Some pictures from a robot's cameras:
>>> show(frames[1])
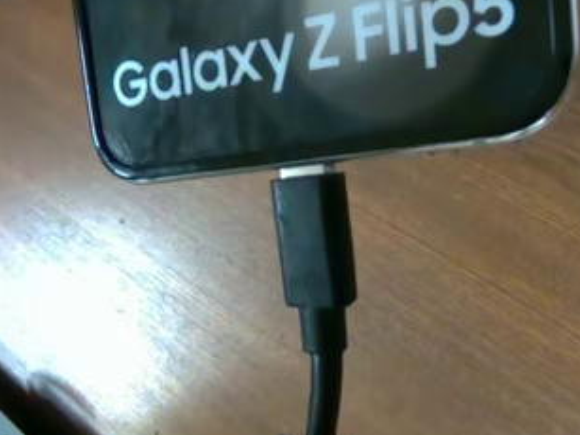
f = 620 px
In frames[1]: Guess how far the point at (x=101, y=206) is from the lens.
0.45 metres

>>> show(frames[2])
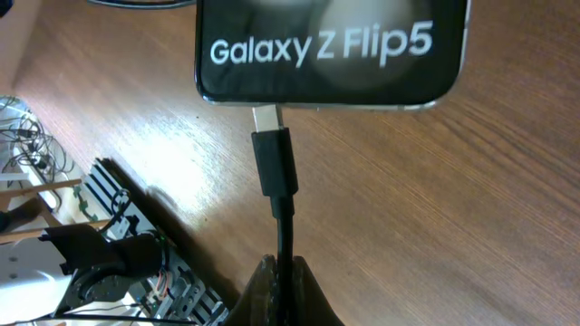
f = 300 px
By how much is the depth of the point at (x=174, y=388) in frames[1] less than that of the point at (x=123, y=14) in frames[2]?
0.09 metres

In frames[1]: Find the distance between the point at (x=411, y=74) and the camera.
0.07 metres

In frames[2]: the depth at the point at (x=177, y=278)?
0.40 metres

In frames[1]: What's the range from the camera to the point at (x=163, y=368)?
0.42 metres

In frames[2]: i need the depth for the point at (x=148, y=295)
0.42 metres

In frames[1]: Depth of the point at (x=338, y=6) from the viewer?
0.08 metres

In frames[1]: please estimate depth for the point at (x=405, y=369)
0.34 metres

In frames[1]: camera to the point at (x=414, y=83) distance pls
0.07 metres

